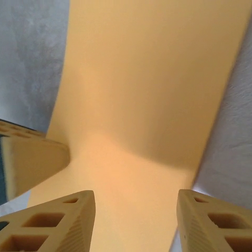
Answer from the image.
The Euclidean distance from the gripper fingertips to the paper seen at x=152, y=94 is 51 millimetres.
